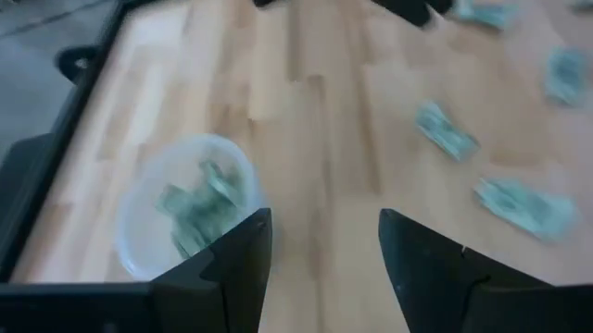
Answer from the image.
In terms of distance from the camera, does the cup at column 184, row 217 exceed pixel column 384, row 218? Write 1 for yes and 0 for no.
1
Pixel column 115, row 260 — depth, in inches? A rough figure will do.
12 inches
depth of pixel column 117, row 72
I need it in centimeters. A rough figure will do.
46 centimeters
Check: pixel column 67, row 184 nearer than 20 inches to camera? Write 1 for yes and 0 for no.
1
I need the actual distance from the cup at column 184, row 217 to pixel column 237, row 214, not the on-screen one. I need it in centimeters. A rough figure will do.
4 centimeters
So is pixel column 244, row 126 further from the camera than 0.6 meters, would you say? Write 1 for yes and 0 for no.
0
